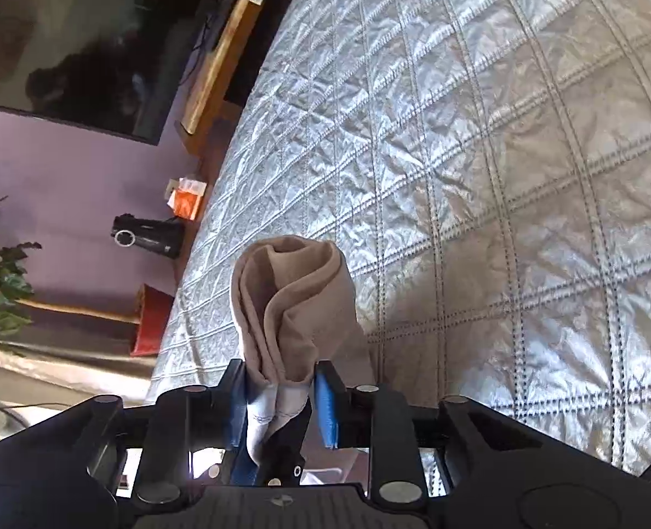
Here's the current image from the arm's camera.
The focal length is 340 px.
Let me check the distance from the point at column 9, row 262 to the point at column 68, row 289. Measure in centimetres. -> about 47.0 centimetres
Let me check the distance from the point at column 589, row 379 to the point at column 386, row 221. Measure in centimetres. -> about 16.8 centimetres
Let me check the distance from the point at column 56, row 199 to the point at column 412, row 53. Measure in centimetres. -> about 148.0 centimetres
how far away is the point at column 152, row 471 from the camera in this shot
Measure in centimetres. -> about 6.1 centimetres
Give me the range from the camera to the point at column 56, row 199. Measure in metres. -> about 1.263 metres
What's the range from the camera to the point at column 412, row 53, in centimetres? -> about 27.1 centimetres
